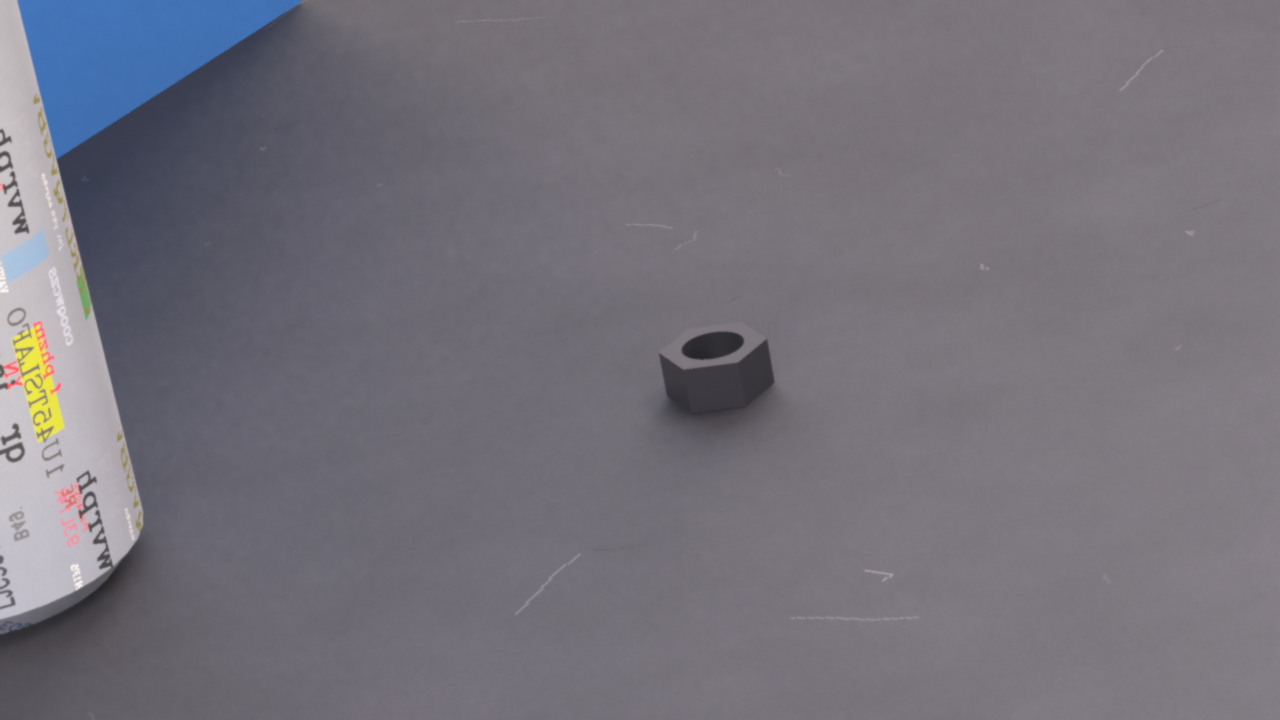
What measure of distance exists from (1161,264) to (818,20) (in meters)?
0.186

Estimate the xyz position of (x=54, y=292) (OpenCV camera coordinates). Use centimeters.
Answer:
(-11.1, -1.3, 82.9)

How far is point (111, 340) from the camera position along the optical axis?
3.171 feet

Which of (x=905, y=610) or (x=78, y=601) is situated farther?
(x=78, y=601)

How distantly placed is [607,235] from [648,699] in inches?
8.37

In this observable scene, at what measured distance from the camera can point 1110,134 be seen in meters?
0.975

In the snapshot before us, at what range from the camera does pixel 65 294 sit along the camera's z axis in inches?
32.78

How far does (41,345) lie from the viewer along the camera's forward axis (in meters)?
0.827

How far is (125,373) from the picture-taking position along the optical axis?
0.949m

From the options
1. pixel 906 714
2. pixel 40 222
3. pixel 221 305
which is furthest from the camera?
pixel 221 305

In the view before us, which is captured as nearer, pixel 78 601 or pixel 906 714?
pixel 906 714

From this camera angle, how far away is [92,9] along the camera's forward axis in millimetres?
1080

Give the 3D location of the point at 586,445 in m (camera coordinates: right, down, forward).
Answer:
(-0.011, 0.017, 0.877)

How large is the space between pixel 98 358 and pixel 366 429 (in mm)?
74

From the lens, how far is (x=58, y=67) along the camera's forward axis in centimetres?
107.2

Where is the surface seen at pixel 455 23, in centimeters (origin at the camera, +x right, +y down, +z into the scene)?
(-4.7, -8.5, 111.3)

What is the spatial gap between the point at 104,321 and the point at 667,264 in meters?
0.128

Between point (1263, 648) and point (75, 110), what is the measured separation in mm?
420

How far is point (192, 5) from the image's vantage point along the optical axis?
1112 mm

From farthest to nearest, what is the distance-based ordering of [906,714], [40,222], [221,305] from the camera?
[221,305], [40,222], [906,714]

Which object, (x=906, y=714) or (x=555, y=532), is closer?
(x=906, y=714)

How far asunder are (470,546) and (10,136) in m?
0.119

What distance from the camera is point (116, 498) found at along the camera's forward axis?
0.851m
